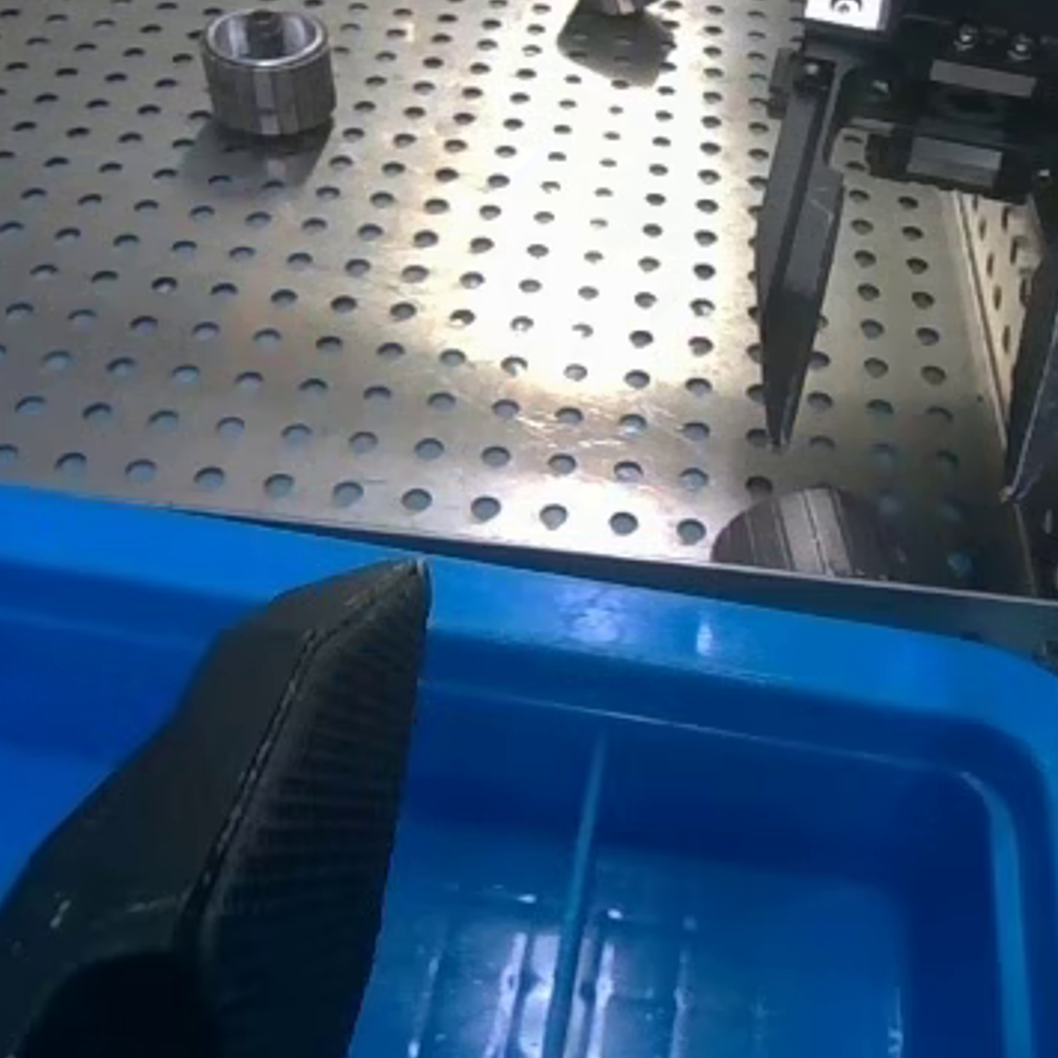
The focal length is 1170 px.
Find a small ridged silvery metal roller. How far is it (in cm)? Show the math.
Location: (269, 55)
Opposite edges: (206, 80), (330, 66)
Apparent span = √((330 - 206)² + (80 - 66)²) = 125 px
Physical span ≈ 3.7 cm
Distance = focal length × physical span / apparent span = 1170 × 3.7 / 125 = 34.6 cm
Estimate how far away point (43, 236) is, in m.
0.314
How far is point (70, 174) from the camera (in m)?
0.335
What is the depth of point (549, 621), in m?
0.172
